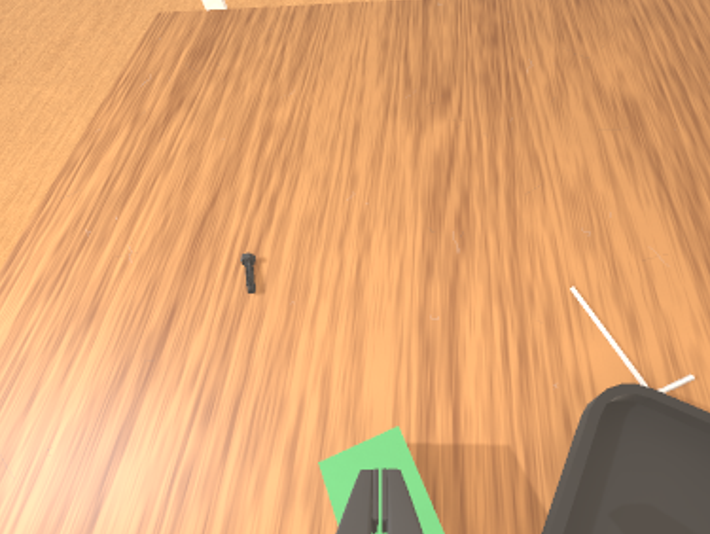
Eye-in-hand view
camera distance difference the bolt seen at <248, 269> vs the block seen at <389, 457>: 124mm
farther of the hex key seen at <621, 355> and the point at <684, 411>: The hex key seen at <621, 355>
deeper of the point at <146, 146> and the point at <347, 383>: The point at <146, 146>
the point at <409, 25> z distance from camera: 458mm
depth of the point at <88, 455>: 254mm
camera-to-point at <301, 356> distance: 265mm
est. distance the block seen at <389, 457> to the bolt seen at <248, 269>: 174mm
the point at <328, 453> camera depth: 229mm
